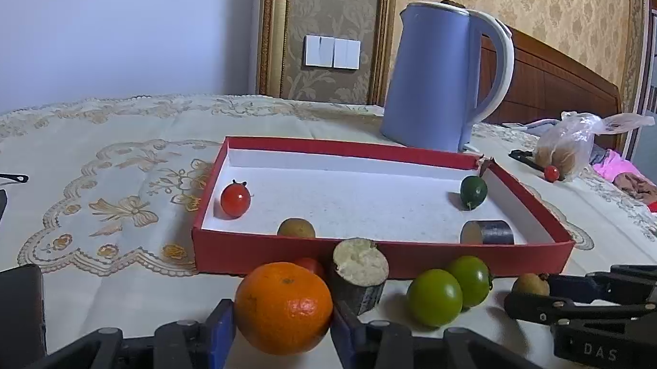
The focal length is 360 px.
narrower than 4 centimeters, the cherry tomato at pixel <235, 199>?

yes

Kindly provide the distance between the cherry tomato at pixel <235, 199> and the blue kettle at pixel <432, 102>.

approx 36 centimeters

